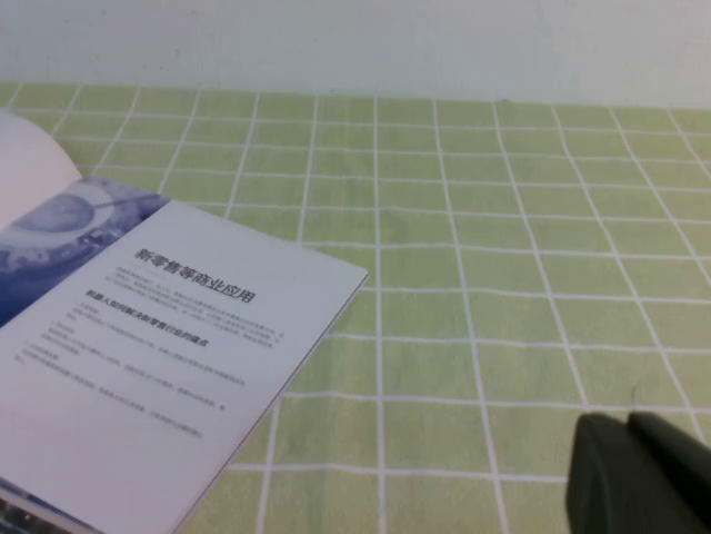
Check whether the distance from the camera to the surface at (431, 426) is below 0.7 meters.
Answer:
Yes.
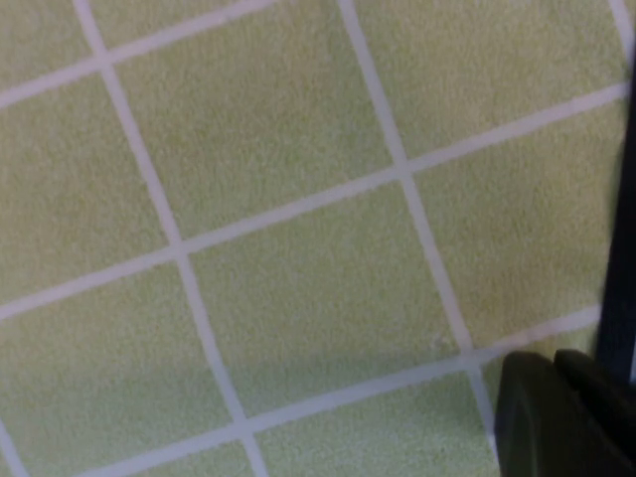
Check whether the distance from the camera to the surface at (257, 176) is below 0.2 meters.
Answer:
Yes.
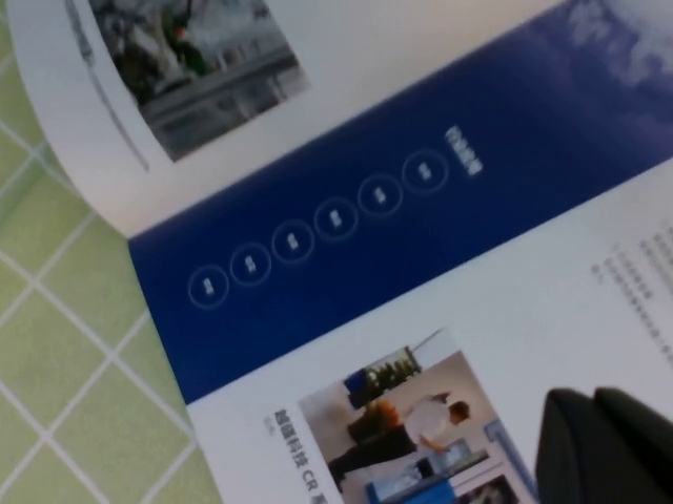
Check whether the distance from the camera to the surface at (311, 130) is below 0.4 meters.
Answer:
Yes.
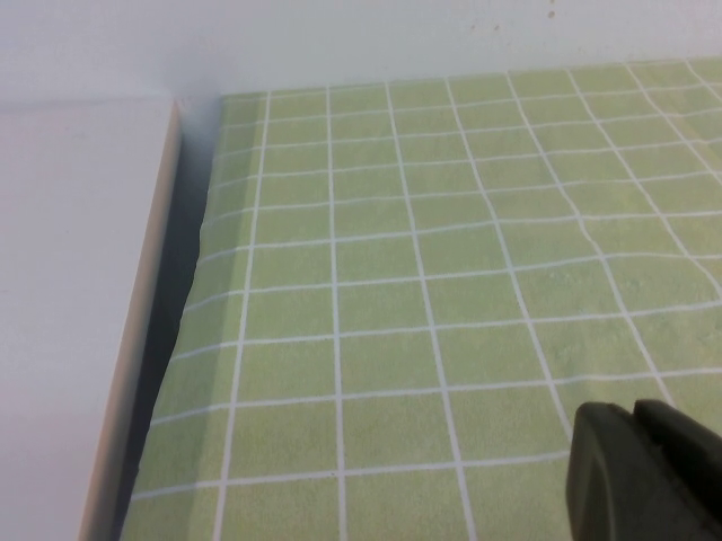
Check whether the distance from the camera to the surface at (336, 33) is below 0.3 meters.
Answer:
No.
